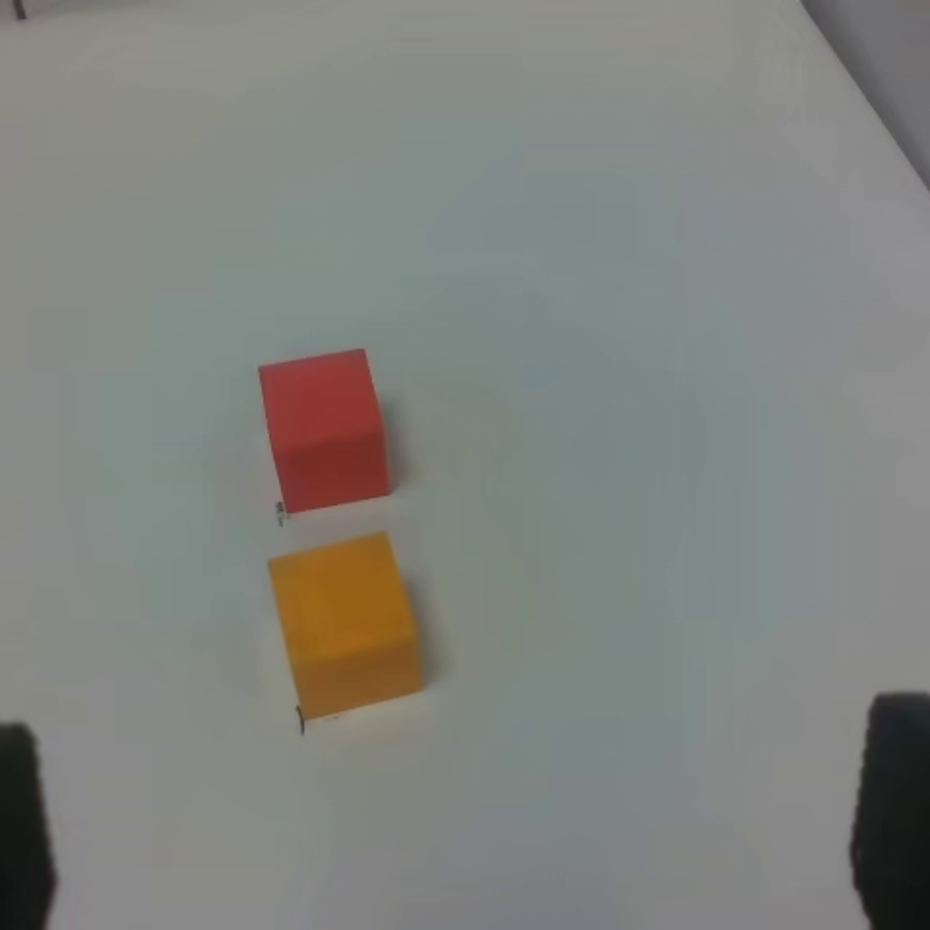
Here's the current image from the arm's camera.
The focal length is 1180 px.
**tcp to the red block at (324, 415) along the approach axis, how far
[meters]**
0.296 meters

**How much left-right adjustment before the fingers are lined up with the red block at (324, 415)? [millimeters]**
22 millimeters left

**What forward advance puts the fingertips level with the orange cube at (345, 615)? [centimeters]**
22.8 centimeters

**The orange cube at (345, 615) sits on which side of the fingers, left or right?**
Left

